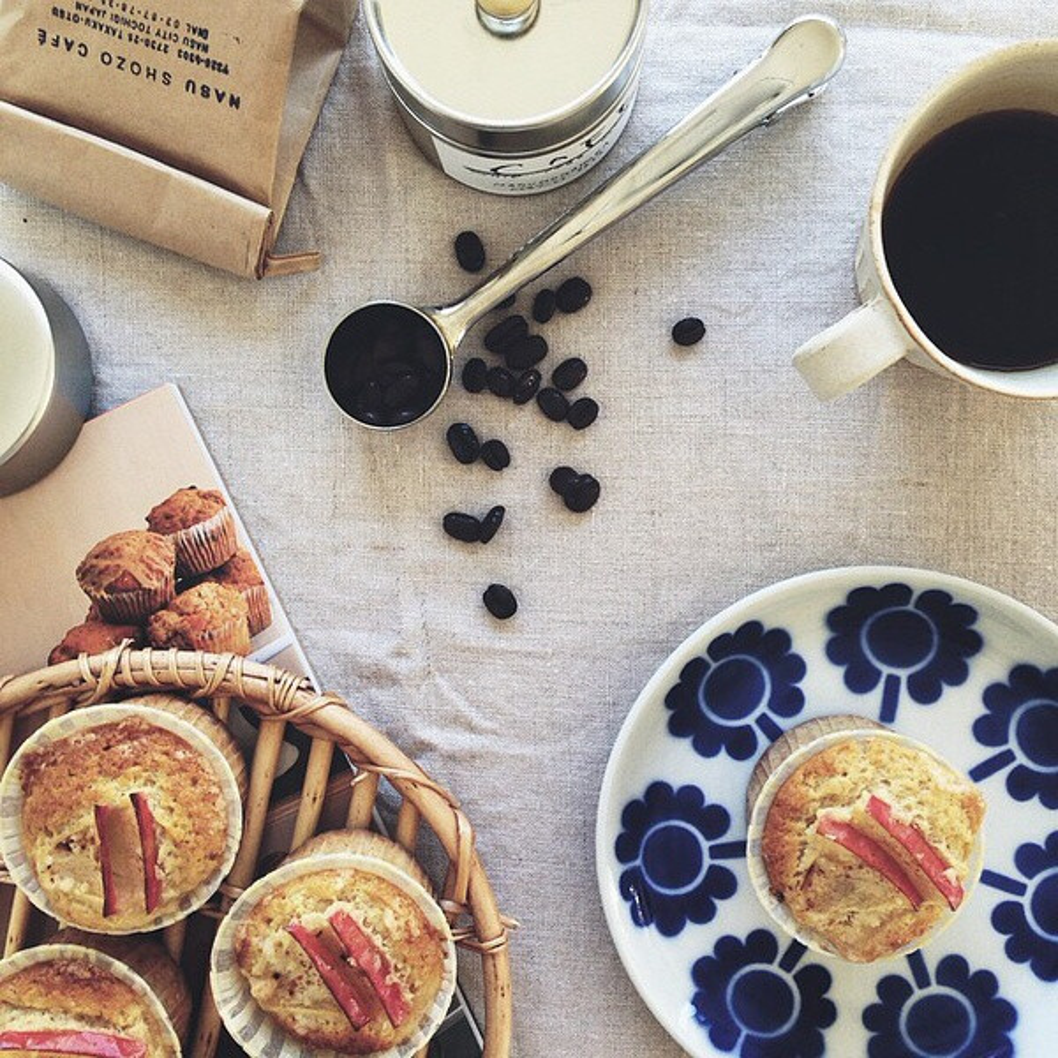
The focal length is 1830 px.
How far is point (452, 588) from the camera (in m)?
0.565
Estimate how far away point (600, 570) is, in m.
0.563
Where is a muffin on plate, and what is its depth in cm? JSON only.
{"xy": [864, 843], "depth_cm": 50.4}
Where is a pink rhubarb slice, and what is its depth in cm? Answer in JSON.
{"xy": [372, 967], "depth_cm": 49.5}
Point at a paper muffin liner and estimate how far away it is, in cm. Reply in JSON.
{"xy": [774, 783], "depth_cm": 51.7}
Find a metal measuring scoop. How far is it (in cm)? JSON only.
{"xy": [427, 341], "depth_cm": 55.5}
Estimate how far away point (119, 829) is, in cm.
50.4
